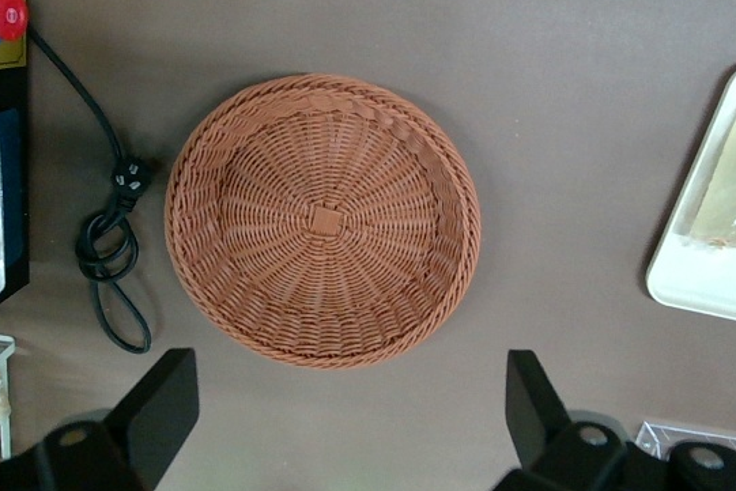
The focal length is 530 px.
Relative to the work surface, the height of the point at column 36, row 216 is 0.000 meters.
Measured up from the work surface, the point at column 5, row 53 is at 0.043 meters.
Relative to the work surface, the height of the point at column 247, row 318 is 0.039 meters.
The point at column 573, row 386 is 0.000 meters above the work surface.
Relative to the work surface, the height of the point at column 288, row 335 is 0.036 meters.
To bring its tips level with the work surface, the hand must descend 0.370 meters.
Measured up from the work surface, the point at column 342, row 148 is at 0.017 meters.
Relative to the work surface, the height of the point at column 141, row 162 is 0.015 meters.
